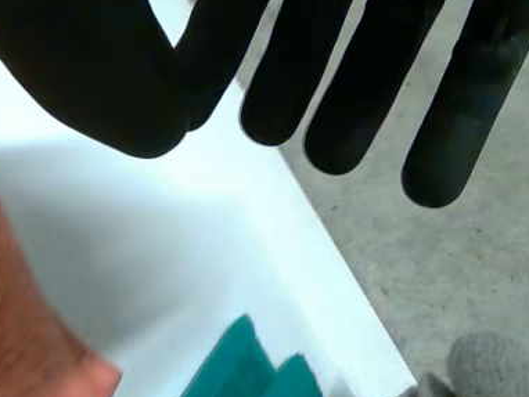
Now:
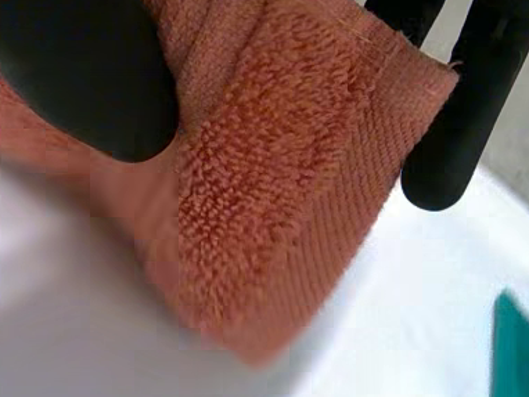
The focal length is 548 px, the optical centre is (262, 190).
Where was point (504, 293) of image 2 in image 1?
[241, 320]
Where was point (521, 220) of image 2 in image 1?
[318, 252]
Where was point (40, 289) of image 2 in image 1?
out of view
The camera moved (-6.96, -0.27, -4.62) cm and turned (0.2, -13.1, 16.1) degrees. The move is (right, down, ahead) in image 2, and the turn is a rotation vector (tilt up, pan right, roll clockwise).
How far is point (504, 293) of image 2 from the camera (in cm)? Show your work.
Match in image 1: (241, 320)
Lens distortion: small
Without the rotation = (241, 320) rotated by (-0.2, 13.1, -16.1) degrees = (405, 308)
Parallax in x = 405 - 504 = -99 px
Pixels from centre = 405 - 262 = 143 px
Depth = (focal length * move right - pixels from centre * move ahead) / parallax = (548 * (-6.96) - 143 * (-4.62)) / (-99) = (-3814.08 - (-660.66)) / (-99) = -3153.42 / (-99) = 31.9 cm
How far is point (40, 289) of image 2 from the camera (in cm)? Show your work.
Match in image 1: out of view, so can't triangulate
Depth by eye ~ 16.6 cm
